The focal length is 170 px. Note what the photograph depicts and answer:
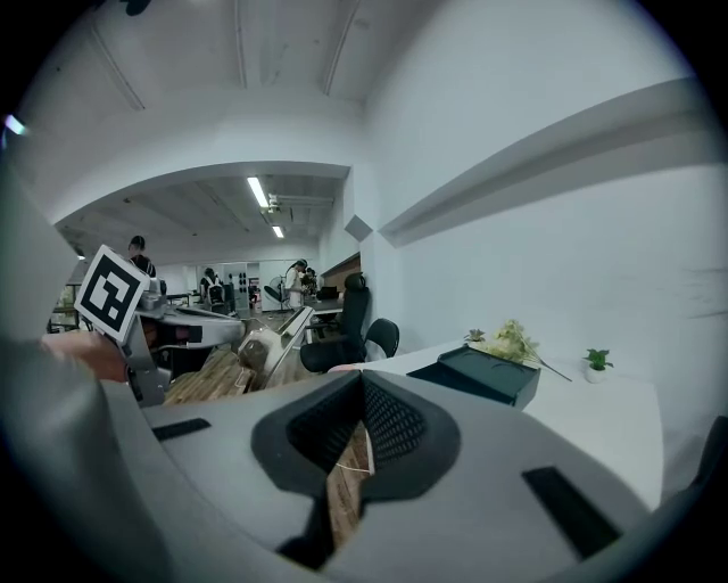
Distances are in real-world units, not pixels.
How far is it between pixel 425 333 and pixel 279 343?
105.5 cm

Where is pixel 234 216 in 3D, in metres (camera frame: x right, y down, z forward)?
(-3.501, -1.901, 3.775)

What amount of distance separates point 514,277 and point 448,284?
36.5 centimetres

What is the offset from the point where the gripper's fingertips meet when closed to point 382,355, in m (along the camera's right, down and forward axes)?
(0.145, 0.493, 1.218)

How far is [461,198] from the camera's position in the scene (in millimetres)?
735

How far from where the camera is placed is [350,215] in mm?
1406

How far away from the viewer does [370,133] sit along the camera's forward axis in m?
1.316

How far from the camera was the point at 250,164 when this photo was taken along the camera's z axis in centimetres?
112.6

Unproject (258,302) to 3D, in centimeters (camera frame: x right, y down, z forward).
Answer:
(-292.0, 39.5, 426.4)

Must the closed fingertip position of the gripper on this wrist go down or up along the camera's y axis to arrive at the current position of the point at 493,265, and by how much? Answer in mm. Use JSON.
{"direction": "up", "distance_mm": 146}

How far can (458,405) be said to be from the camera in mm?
62

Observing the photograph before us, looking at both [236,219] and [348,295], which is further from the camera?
[236,219]

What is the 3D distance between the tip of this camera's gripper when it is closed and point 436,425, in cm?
6.4

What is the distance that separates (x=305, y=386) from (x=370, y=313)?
1.416 metres

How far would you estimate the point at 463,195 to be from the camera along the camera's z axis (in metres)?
0.712

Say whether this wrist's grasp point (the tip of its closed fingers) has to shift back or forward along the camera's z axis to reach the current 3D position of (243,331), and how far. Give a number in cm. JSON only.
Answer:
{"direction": "forward", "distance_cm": 7.9}

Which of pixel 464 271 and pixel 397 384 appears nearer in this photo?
pixel 397 384

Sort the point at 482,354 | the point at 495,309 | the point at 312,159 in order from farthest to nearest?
the point at 312,159
the point at 495,309
the point at 482,354

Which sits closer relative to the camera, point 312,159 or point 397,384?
point 397,384

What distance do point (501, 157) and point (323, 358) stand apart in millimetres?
1512

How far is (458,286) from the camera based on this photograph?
0.818 m

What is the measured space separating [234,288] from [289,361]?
3.303m

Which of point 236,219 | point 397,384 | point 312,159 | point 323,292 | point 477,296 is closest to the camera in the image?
point 397,384

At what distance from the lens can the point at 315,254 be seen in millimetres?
4761

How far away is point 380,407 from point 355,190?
151.2 centimetres

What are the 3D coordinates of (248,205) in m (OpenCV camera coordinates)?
(-2.885, -2.030, 3.533)

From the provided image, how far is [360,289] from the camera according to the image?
1505 mm
